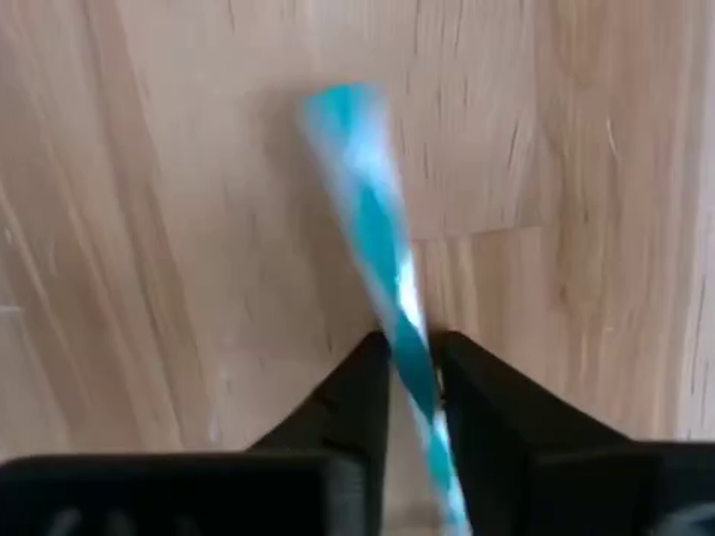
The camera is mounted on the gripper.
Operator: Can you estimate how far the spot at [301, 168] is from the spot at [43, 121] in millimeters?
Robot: Around 47 mm
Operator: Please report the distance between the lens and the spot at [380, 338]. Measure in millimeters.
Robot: Around 97 mm
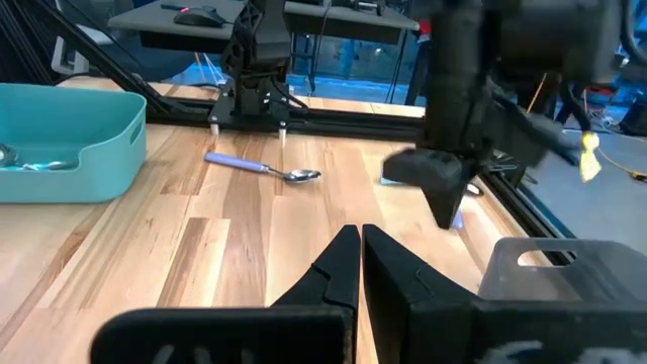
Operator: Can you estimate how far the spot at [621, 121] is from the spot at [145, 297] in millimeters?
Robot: Around 4531 mm
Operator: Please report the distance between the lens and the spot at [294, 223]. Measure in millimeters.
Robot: Around 374 mm
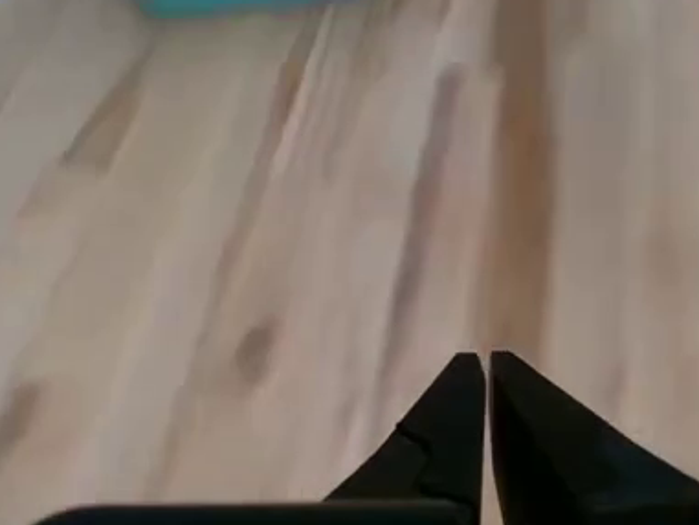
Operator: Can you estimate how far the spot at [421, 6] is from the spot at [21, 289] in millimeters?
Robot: Around 316 mm
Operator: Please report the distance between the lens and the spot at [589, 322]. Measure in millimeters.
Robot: Around 318 mm
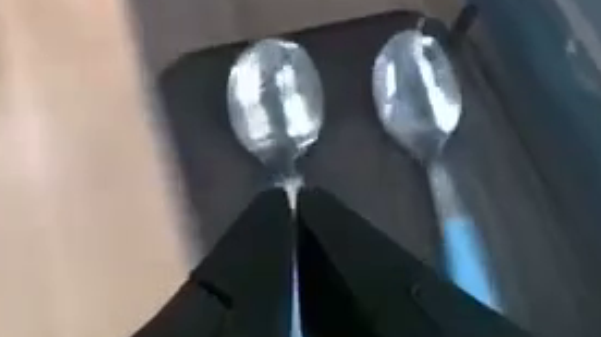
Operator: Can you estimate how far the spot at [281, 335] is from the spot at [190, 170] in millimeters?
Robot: Around 184 mm
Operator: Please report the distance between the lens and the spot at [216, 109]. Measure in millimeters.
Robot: Around 254 mm
